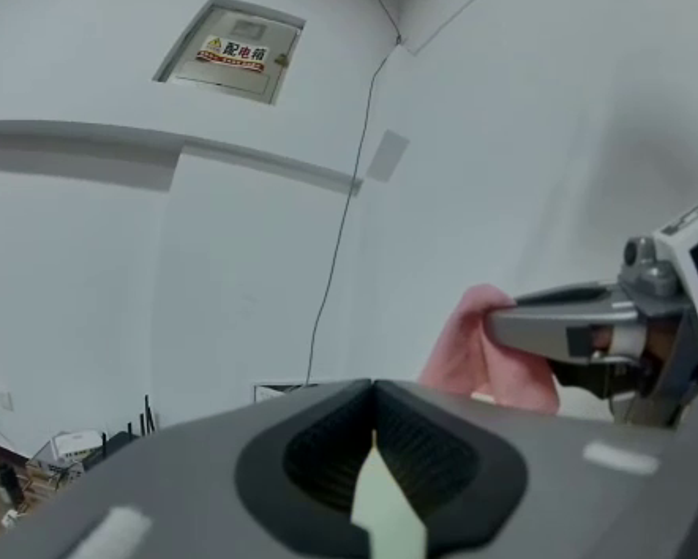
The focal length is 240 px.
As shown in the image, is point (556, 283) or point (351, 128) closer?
point (556, 283)

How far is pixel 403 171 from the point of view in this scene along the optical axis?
811mm

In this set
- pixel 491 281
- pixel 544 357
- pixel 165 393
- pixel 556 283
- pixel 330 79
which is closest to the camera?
pixel 544 357

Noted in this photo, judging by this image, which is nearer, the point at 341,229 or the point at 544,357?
the point at 544,357

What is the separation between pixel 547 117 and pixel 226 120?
0.906 metres

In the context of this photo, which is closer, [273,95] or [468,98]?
[468,98]

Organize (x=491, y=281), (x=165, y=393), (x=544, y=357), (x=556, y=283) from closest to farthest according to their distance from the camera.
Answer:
(x=544, y=357)
(x=556, y=283)
(x=491, y=281)
(x=165, y=393)

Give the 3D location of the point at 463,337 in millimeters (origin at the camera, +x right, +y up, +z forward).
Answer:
(90, -47, 176)

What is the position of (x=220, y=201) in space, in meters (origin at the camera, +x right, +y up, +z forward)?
(-0.423, 0.249, 0.709)

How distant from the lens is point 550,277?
1.150 feet

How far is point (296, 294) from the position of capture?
0.825 m

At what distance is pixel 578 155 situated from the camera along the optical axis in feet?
0.974

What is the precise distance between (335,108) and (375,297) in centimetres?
75.7

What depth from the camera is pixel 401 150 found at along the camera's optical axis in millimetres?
806

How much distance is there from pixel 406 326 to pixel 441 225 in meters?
0.323

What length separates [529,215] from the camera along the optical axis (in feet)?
1.302

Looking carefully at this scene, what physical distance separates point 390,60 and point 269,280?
1.078 metres

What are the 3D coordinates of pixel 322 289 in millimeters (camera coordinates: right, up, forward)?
(-94, -38, 862)

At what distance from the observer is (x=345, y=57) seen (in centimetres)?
80.6

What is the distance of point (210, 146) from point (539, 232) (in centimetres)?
95.1

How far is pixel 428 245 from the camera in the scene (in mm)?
662

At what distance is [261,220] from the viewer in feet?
2.515

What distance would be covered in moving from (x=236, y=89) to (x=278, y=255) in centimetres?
64.7
